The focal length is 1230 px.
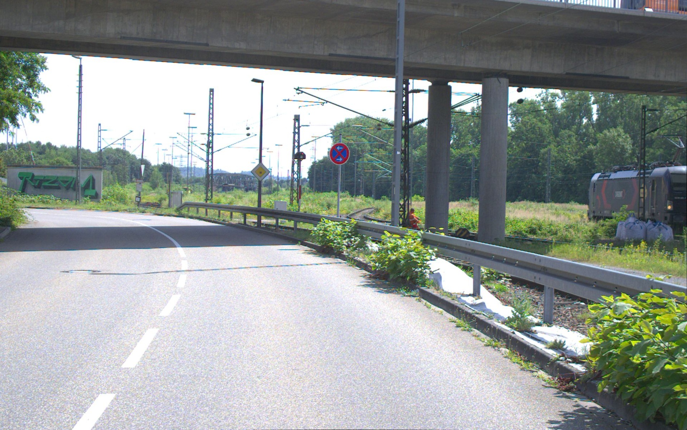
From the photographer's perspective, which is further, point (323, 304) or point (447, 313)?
point (323, 304)

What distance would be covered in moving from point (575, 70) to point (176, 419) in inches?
1561

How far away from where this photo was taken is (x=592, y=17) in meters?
42.7

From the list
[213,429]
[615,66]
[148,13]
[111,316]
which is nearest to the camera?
[213,429]

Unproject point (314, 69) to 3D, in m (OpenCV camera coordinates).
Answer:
(-1.11, -5.79, 50.75)

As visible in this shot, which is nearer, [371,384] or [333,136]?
[371,384]

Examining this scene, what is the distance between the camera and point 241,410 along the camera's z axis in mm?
8541

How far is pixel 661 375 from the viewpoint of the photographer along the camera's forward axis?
6691 millimetres

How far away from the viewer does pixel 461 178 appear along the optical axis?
5277cm

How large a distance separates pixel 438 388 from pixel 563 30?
119 ft

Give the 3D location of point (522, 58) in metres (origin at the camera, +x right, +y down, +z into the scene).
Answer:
(6.67, -5.55, 45.13)

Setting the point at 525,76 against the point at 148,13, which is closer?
the point at 148,13

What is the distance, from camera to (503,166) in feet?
150

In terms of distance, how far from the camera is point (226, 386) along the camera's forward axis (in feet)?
31.4

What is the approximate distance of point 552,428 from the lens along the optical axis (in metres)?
7.90

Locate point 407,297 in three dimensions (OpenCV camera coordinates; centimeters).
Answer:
(93, 122, 1729)

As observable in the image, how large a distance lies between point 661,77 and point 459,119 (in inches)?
348

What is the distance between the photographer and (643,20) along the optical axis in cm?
4368

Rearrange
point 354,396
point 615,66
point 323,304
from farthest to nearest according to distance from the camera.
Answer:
point 615,66 > point 323,304 > point 354,396

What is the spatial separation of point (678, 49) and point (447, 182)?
11.0 m

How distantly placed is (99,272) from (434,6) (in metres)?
20.2

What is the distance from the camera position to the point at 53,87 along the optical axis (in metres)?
55.4

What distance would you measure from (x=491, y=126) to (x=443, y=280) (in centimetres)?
2838
